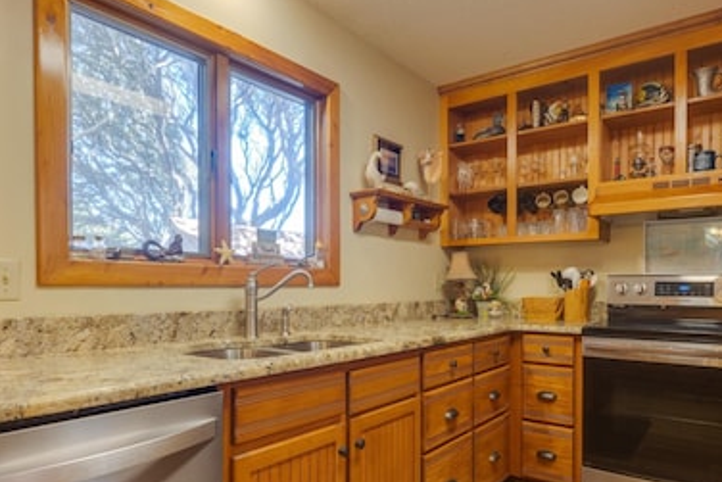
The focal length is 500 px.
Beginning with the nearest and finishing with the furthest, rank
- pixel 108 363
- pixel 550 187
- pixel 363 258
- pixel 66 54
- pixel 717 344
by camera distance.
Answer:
pixel 108 363 < pixel 66 54 < pixel 717 344 < pixel 363 258 < pixel 550 187

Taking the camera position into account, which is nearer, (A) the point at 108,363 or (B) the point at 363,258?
(A) the point at 108,363

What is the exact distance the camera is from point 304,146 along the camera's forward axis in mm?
2481

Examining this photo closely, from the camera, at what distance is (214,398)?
45.1 inches

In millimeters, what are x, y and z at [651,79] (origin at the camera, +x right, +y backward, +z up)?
(1640, -2894, 890)

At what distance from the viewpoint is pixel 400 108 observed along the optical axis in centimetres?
302

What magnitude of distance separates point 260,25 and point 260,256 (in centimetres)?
96

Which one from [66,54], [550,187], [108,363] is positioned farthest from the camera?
[550,187]

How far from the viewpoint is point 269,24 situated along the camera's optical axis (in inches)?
87.8

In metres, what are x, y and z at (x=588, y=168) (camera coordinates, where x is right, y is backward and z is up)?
(1.26, -2.79, 0.39)

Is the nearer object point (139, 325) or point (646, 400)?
point (139, 325)

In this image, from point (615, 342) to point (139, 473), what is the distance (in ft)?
6.91

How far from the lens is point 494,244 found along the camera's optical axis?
3.18 meters

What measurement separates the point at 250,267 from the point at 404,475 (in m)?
1.01

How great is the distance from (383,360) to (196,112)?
1.21 meters

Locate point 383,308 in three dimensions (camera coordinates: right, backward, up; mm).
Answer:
(120, -2720, -386)

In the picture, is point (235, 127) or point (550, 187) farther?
point (550, 187)

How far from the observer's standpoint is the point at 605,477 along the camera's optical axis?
7.37 feet

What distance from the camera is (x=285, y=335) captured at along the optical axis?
2022 mm

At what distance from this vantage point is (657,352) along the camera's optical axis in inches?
85.5

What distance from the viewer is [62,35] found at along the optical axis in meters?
1.55

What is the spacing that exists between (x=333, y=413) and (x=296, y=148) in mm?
1393

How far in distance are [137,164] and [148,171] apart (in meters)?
0.05
